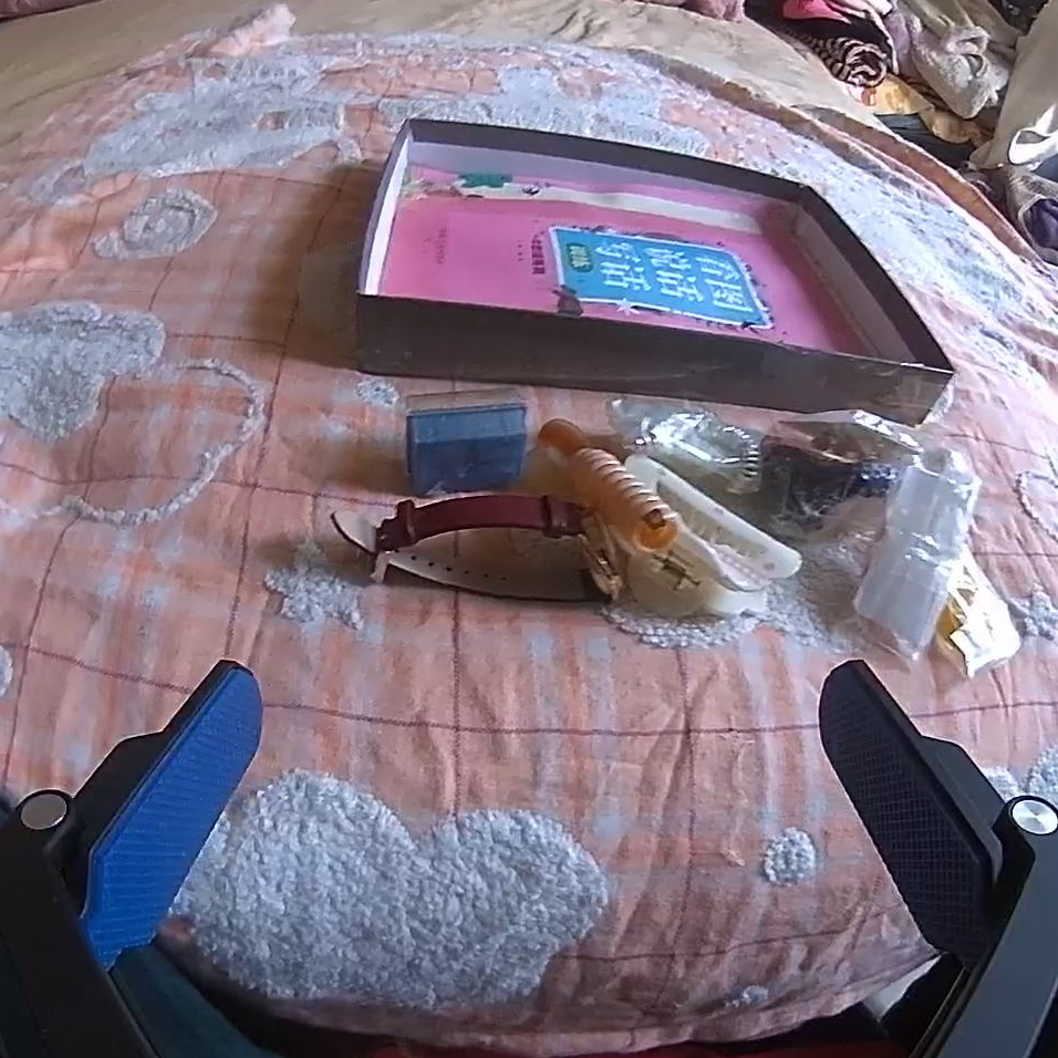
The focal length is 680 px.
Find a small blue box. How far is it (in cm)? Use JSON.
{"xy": [466, 446], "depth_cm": 24.0}
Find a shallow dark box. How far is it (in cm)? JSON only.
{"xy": [626, 361], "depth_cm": 29.2}
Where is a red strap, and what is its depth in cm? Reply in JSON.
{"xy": [477, 518], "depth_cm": 22.0}
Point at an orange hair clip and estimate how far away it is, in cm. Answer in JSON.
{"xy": [612, 488], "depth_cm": 22.8}
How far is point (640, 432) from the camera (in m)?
0.26
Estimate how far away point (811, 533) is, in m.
0.28
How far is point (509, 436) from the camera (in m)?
0.24
